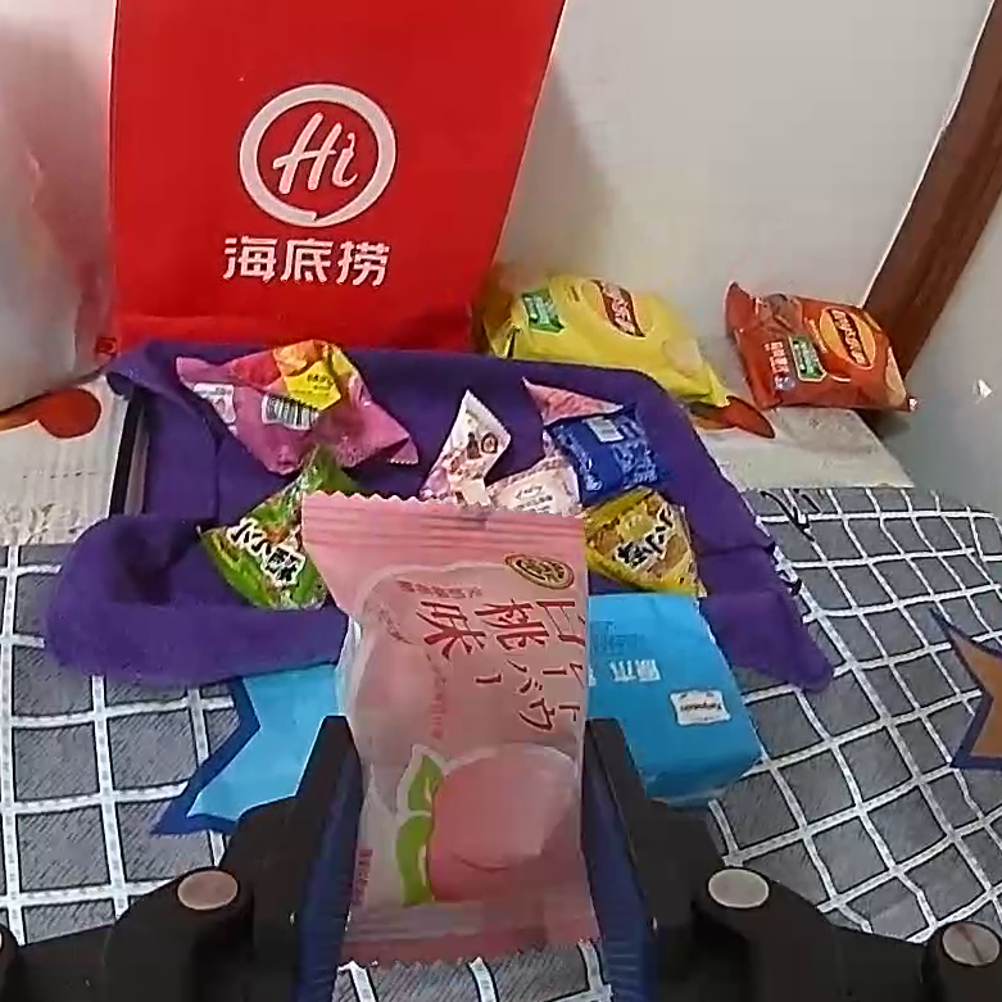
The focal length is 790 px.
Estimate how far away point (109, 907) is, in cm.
24.3
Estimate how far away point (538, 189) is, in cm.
54.2
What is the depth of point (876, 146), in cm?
57.3
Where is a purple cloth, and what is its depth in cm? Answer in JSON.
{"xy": [144, 607], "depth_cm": 29.7}
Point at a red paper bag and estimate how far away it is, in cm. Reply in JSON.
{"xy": [322, 108], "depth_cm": 36.0}
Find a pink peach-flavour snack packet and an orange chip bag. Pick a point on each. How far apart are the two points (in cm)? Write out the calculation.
Pink peach-flavour snack packet: pixel (465, 665), depth ≈ 10.5 cm
Orange chip bag: pixel (806, 352), depth ≈ 61.3 cm
Difference in the image plane ≈ 33.7 cm
Depth difference = 61.3 − 10.5 = 50.8 cm
Straight-line distance = √(difference in the image plane² + depth difference²) = √(33.7² + 50.8²) = 61.0 cm
